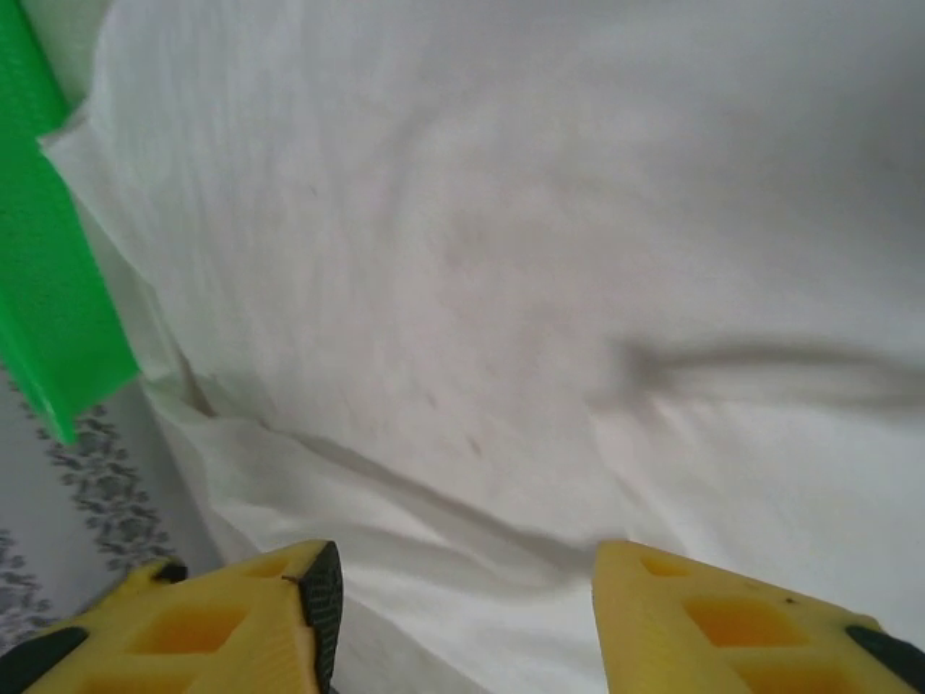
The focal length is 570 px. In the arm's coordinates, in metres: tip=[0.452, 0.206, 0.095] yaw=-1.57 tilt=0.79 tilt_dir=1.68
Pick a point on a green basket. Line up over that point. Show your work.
Green basket: pixel (65, 353)
Where the gripper would land: (684, 383)
Error right in the image ≈ -0.412 m
Error up in the image ≈ -0.129 m (measured in the arm's xy plane; from this camera angle, the point appears above the landing spot)
Image right, in the arm's axes = (cos(yaw), sin(yaw)) = (cos(-1.57), sin(-1.57)) = (0.001, -1.000)
Image up, in the arm's axes = (-sin(yaw), cos(yaw)) = (1.000, 0.001)
Move = error right × image right + error up × image up = -0.412 × (0.001, -1.000) + (-0.129) × (1.000, 0.001) = (-0.129, 0.412) m
Target = tip + move = (0.452, 0.206) + (-0.129, 0.412) = (0.323, 0.618) m
Distance to move = √((-0.129)² + 0.412²) = 0.432 m
Lined up before moving (within 0.02 m)? 0.432 ≥ 0.02, so no
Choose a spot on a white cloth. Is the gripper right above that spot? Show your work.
White cloth: pixel (575, 263)
Where the gripper would land: (684, 383)
Error right in the image ≈ -0.035 m
Error up in the image ≈ 0.022 m
Image right, in the arm's axes = (cos(yaw), sin(yaw)) = (cos(-1.57), sin(-1.57)) = (0.001, -1.000)
Image up, in the arm's axes = (-sin(yaw), cos(yaw)) = (1.000, 0.001)
Move = error right × image right + error up × image up = -0.035 × (0.001, -1.000) + 0.022 × (1.000, 0.001) = (0.022, 0.035) m
Target = tip + move = (0.452, 0.206) + (0.022, 0.035) = (0.474, 0.241) m
Distance to move = √(0.022² + 0.035²) = 0.041 m
Lined up (within 0.02 m)? 0.041 ≥ 0.02, so no
